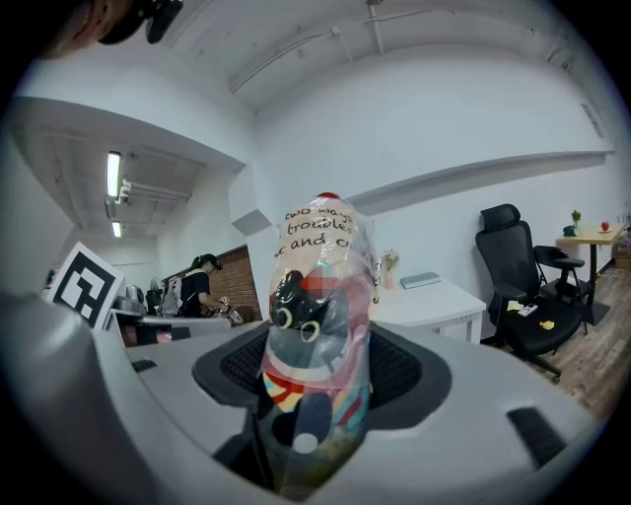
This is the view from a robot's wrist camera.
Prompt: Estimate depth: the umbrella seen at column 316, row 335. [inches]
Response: ~3.0 in

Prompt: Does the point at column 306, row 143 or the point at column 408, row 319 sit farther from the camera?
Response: The point at column 306, row 143

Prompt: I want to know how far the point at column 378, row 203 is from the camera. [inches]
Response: ~43.2 in

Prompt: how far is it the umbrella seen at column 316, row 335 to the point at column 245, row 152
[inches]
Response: ~69.6 in

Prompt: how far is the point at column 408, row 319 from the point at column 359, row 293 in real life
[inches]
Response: ~25.2 in

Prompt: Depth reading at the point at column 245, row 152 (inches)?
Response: ~51.1 in

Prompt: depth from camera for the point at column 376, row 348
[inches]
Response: ~3.1 in

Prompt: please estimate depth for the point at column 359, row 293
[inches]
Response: ~3.5 in

